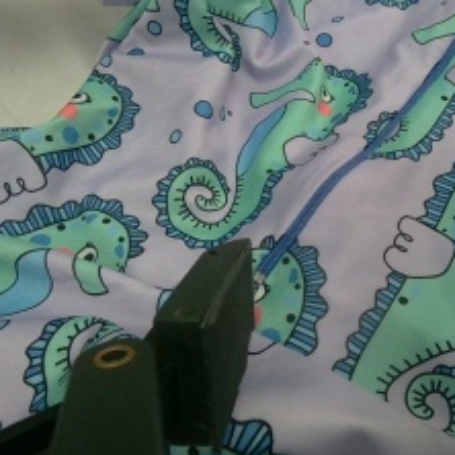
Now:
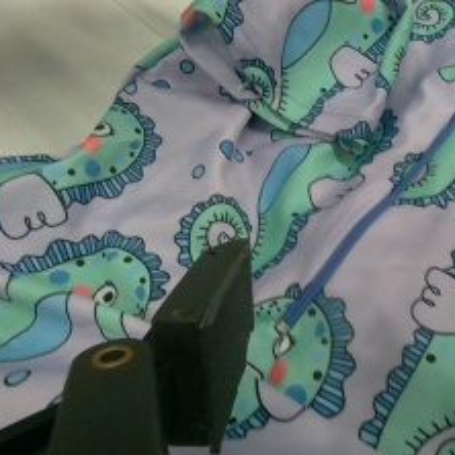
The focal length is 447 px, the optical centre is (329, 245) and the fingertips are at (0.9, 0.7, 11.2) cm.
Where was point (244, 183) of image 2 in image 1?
[221, 147]
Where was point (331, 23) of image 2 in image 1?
out of view
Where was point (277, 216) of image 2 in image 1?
[254, 175]
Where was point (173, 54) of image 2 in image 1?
[141, 18]
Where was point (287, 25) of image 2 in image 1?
out of view
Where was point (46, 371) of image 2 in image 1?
[25, 320]
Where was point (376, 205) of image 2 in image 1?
[348, 161]
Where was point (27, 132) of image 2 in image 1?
[8, 108]
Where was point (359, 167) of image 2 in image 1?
[334, 127]
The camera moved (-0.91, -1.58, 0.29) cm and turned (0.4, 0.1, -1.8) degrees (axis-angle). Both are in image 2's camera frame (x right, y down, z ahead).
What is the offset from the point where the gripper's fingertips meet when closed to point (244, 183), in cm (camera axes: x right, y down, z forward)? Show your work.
Same point in image 1: (221, 147)
Lens distortion: small
Without the rotation = (221, 147) rotated by (-0.4, -0.1, 1.8) degrees = (223, 147)
Parallax in y = 147 − 183 = -36 px
Pixels from centre = 147 − 245 = -98 px
Depth = (focal length × move down − pixels from centre × move ahead) ÷ parallax = (447 × (-1.58) − (-98) × 0.29) ÷ (-36) = (-706.26 − (-28.42)) ÷ (-36) = -677.84 ÷ (-36) = 18.8 cm
Right of the camera = (x − centre x) × depth ÷ focal length = (244 − 329) × 18.8 ÷ 447 = -3.6 cm
Down from the camera = (y − centre y) × depth ÷ focal length = (183 − 245) × 18.8 ÷ 447 = -2.6 cm
From the fingertips = (right, down, depth) − fingertips = (-3.6, -2.6, 18.8) − (0.9, 0.7, 11.2) = (-4.5, -3.3, 7.6) cm
Would the fingertips close on that exact spot? no
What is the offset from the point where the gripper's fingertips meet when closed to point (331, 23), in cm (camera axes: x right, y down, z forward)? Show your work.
Same point in image 1: out of view, so can't triangulate
Depth by eye ≈ 20.8 cm
Right of the camera = (x − centre x) × depth ÷ focal length = (331 − 329) × 20.8 ÷ 447 = 0.1 cm
Down from the camera = (y − centre y) × depth ÷ focal length = (23 − 245) × 20.8 ÷ 447 = -10.3 cm
From the fingertips = (right, down, depth) − fingertips = (0.1, -10.3, 20.8) − (0.9, 0.7, 11.2) = (-0.8, -11.0, 9.6) cm
Would the fingertips close on that exact spot? no
